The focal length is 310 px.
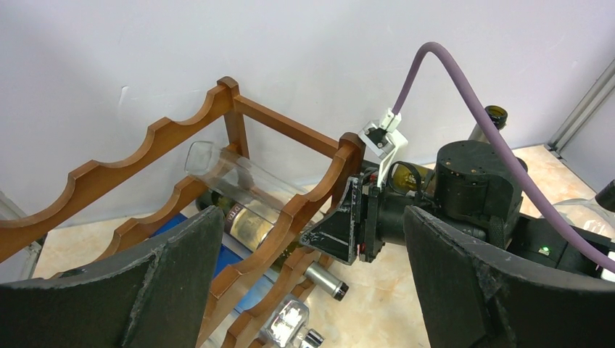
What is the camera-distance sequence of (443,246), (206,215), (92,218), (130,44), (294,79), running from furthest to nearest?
(92,218) > (294,79) > (130,44) > (206,215) > (443,246)

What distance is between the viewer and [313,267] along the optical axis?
0.492m

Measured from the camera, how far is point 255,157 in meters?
0.599

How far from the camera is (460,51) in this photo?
54.5 cm

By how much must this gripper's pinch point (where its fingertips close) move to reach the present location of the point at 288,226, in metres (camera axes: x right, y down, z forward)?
(-0.023, 0.031, 0.149)

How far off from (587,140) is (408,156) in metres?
0.451

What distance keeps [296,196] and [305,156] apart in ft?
1.071

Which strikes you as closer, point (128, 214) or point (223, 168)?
point (223, 168)

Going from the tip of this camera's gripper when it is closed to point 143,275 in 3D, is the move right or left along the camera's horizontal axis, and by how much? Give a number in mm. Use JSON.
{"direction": "left", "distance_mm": 44}

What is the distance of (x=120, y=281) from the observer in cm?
7.2

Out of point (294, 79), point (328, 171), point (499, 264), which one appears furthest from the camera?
point (294, 79)

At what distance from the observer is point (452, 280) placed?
0.099 metres

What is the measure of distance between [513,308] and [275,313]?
37.8 centimetres

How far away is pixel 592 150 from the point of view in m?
0.749

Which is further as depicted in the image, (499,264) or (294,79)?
(294,79)

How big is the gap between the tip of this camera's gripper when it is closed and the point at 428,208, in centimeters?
19.7

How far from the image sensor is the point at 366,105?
581 millimetres

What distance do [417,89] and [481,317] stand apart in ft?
1.836

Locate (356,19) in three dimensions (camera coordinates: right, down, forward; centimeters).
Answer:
(6.5, -22.7, 45.9)

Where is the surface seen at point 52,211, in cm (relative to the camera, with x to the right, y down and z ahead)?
(-26.1, 3.8, 31.2)

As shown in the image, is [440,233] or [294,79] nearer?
[440,233]

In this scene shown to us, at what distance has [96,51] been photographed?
40.1 centimetres

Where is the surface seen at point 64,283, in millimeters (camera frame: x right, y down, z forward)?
(-51, 22, 63)

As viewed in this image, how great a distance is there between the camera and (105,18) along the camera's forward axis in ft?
1.240

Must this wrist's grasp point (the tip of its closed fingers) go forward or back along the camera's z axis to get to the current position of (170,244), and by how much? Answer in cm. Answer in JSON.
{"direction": "back", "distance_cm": 5.2}

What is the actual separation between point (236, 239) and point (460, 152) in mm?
365

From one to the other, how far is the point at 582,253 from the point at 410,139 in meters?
0.472
